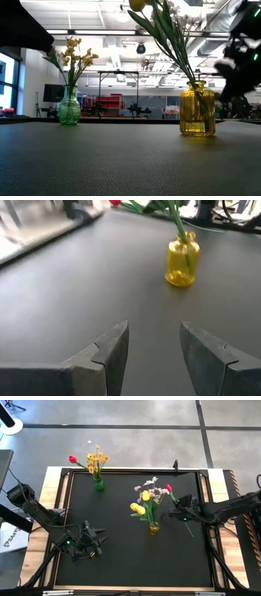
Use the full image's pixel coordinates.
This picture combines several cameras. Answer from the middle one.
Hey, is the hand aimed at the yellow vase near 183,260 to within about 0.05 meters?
no
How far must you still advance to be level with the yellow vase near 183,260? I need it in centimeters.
23.4 centimeters
